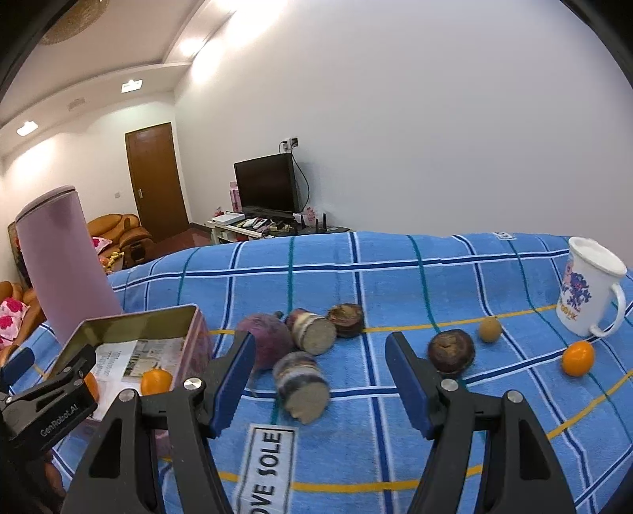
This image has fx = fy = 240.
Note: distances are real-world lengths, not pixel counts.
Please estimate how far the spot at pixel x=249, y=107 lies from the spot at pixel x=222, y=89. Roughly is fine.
Looks like 67 centimeters.

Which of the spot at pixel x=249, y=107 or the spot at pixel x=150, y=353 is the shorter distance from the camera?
the spot at pixel x=150, y=353

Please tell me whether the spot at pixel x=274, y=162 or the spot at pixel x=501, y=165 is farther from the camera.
That would be the spot at pixel x=274, y=162.

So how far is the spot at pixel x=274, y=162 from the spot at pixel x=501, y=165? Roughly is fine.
My estimate is 149 centimeters.

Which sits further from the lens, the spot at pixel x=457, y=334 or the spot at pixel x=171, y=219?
The spot at pixel x=171, y=219.

